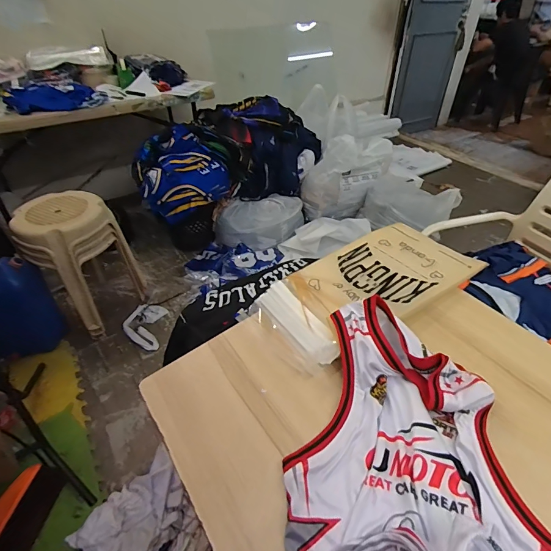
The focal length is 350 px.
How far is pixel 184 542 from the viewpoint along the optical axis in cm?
95.5

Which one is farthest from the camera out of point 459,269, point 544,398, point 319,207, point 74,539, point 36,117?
point 319,207

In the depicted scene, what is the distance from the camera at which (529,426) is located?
50.6 centimetres

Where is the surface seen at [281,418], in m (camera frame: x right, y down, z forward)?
(0.010, 0.218, 0.542)

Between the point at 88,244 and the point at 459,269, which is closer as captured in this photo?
the point at 459,269

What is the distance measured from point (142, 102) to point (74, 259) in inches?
31.44

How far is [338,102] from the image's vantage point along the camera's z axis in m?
2.126

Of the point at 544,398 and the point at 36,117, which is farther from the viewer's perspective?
the point at 36,117

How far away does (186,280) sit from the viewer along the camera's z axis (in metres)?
1.771

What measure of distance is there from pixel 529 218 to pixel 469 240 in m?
1.192

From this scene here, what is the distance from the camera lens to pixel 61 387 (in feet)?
4.348

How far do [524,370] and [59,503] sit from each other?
4.065 feet

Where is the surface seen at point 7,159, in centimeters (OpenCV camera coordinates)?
(-128.7, -55.8, 169.9)

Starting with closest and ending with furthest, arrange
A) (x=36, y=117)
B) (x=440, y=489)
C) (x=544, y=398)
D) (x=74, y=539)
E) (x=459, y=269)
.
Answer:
(x=440, y=489) → (x=544, y=398) → (x=459, y=269) → (x=74, y=539) → (x=36, y=117)

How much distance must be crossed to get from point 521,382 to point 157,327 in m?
1.355

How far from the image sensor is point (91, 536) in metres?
0.938

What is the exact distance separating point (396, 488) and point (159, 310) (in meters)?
1.365

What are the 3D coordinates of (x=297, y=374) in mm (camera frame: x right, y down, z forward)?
(37, 165, 594)

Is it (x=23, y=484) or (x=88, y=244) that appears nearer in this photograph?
(x=23, y=484)

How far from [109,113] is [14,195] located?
875 millimetres

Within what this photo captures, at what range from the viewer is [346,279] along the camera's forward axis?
0.713 metres

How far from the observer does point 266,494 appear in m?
0.465

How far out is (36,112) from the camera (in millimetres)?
1580
